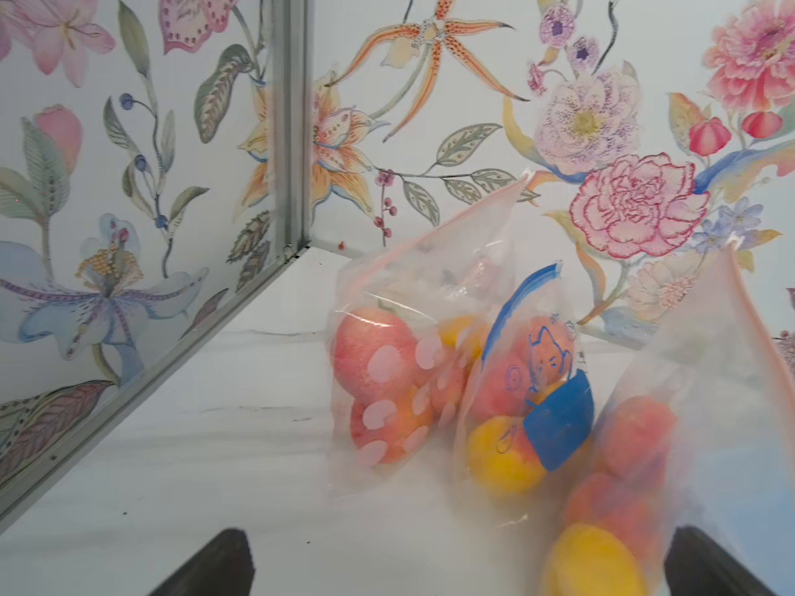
The remaining forward travel before the fingers are even with the peach at 636,431 is 17.8 centimetres.
Taken left-right from the claw, the peach at 636,431 is located 12.5 centimetres right.
